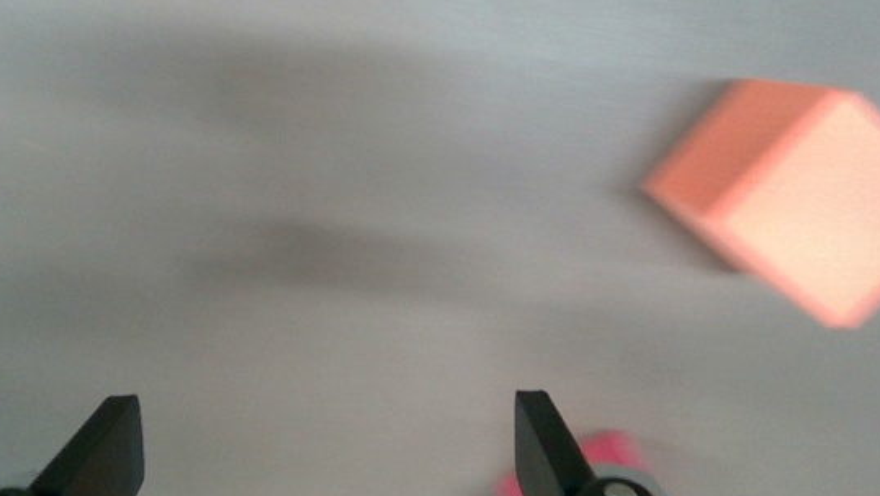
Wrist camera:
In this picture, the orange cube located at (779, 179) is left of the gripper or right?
right
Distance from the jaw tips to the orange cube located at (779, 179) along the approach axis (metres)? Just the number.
0.048
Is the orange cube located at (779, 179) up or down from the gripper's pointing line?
up
